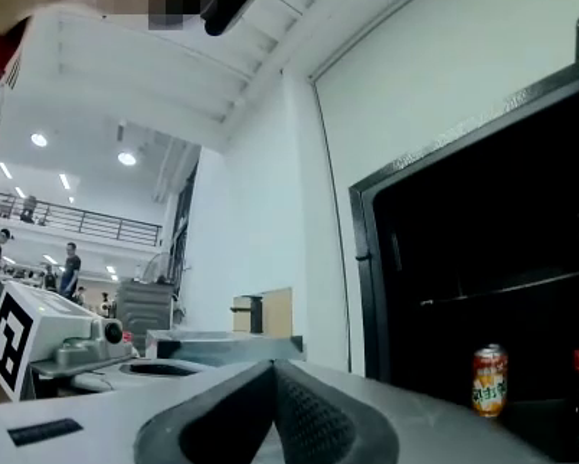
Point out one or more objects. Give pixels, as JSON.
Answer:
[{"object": "can", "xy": [488, 381]}]

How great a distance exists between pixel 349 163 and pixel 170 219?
6.021m

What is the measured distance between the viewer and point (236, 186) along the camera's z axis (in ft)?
5.691

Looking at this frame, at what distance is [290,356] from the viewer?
709mm

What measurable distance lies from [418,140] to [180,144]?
16.993 feet

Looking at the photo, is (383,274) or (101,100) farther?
(101,100)

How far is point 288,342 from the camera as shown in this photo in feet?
2.386

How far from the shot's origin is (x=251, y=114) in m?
1.892

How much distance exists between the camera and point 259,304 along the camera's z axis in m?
0.988

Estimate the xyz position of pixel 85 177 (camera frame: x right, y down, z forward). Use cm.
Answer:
(-587.1, -173.3, 482.7)

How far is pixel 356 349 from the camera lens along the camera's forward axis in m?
0.855

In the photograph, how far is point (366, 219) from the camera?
0.288 meters

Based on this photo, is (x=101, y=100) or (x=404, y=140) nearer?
(x=404, y=140)

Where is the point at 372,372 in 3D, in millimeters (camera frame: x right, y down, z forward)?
(102, 166, 222)

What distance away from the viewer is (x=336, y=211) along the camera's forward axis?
1.151 metres

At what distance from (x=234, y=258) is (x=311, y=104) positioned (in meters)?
1.215

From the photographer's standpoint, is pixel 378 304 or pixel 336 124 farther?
pixel 336 124

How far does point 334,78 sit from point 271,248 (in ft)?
4.250
